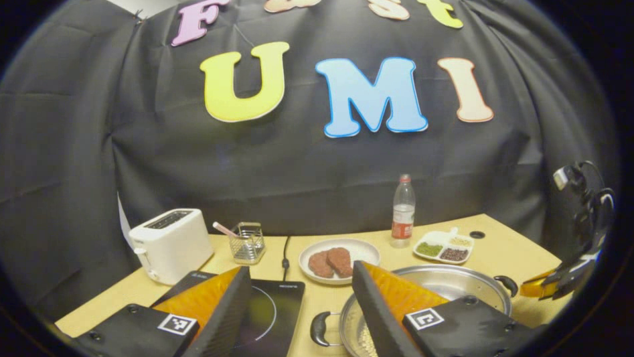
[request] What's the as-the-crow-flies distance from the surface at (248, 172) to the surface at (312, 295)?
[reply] about 499 mm
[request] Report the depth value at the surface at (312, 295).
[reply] about 404 mm
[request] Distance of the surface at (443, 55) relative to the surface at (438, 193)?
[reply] about 630 mm
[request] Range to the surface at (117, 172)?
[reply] about 641 mm
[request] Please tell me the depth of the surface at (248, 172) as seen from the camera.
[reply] about 712 mm
